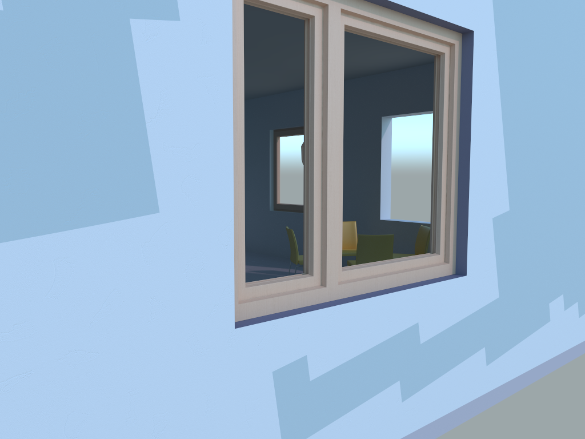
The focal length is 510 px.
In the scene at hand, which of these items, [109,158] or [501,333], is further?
[501,333]

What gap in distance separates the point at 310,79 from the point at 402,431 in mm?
1670

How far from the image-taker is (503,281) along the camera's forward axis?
295cm

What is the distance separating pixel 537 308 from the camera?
10.7 ft

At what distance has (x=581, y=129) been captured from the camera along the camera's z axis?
3.56 metres

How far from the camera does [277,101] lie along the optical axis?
25.3 feet

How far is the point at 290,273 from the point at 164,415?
497cm

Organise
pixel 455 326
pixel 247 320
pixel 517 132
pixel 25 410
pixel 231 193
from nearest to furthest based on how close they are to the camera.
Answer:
pixel 25 410, pixel 231 193, pixel 247 320, pixel 455 326, pixel 517 132

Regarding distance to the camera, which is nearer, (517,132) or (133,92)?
(133,92)

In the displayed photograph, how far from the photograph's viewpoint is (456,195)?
8.84 feet

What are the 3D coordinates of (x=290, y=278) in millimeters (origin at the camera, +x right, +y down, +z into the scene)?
(-8, 236, 2021)

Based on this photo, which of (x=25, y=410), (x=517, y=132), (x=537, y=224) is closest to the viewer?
(x=25, y=410)

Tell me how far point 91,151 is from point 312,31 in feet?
3.44

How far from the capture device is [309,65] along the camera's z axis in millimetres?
2030

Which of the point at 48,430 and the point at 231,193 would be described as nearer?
the point at 48,430

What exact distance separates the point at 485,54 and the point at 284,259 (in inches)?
211

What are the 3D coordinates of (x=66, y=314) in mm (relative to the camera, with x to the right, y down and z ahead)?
(-611, 257, 1370)

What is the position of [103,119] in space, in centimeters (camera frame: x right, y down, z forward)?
(-52, -28, 140)

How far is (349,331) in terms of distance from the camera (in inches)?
83.2

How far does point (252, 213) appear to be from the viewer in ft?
27.4

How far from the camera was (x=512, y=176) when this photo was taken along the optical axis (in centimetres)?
294

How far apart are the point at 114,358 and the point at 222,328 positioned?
14.5 inches

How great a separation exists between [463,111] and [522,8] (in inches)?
31.7
